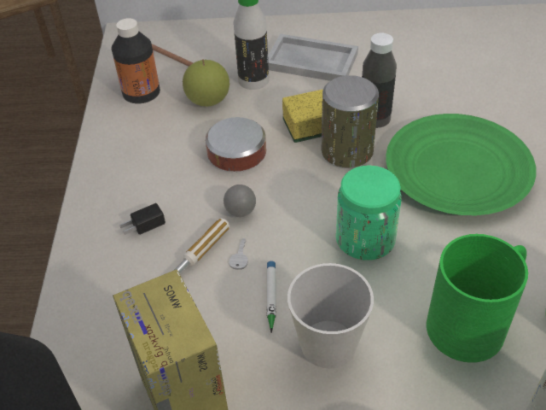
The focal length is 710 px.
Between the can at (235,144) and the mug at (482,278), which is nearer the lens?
The mug.
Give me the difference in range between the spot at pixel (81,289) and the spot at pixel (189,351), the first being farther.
Roughly 24.7cm.
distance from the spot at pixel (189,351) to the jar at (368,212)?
Roughly 29.2cm.
